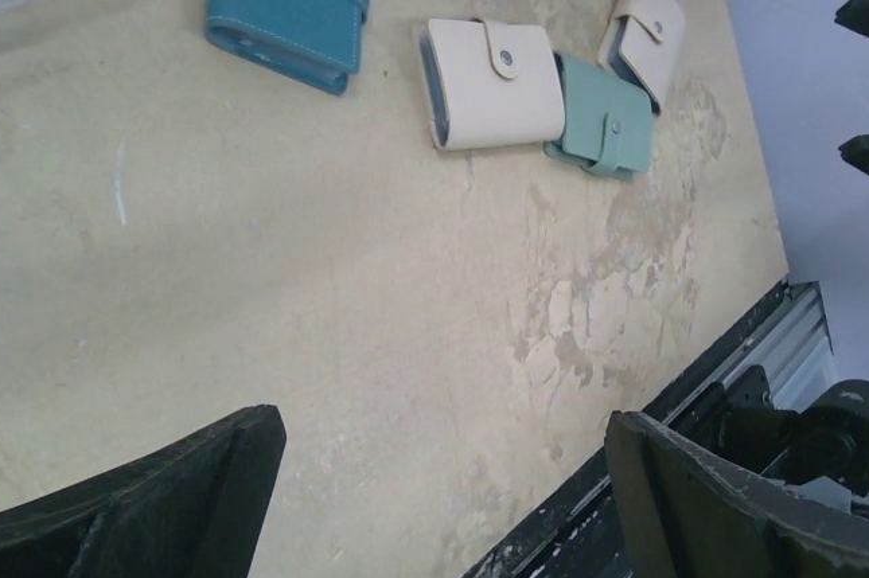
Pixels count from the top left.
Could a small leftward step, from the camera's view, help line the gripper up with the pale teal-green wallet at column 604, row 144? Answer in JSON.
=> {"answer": "no"}
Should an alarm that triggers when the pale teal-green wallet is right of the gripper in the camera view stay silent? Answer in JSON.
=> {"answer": "no"}
